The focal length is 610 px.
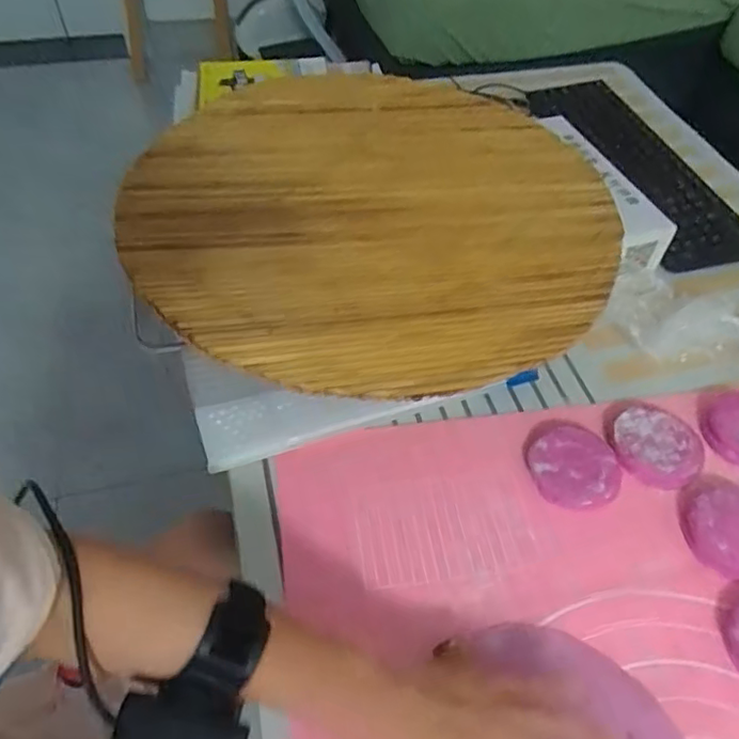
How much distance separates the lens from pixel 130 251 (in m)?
0.50

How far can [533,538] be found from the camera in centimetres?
50.3

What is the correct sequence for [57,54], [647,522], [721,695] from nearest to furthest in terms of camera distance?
[721,695], [647,522], [57,54]

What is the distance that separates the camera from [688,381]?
631 millimetres

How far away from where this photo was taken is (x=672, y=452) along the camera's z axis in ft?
1.79

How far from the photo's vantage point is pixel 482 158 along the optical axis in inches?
24.37

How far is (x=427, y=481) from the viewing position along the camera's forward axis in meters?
0.53

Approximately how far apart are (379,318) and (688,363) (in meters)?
0.36

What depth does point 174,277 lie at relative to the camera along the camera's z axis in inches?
19.28

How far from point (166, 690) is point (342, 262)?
33.6cm

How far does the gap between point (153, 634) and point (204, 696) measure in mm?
44

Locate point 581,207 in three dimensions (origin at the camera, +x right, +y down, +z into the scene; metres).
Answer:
(0.202, -0.154, 0.583)

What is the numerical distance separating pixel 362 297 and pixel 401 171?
0.18 metres

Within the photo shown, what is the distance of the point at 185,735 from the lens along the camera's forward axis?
33.3 centimetres

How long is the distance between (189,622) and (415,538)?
0.21 m

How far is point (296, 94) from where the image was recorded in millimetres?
654

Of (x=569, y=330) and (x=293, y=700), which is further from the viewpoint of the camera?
(x=569, y=330)

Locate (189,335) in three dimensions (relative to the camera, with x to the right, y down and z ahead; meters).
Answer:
(-0.135, -0.025, 0.460)

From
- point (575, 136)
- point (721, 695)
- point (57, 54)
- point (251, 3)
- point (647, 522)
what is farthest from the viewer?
point (57, 54)

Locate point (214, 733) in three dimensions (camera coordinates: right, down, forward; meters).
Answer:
(-0.085, 0.200, 0.336)

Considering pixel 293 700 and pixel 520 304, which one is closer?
pixel 293 700

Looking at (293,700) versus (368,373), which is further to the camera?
(368,373)

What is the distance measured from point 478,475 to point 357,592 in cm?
14.5
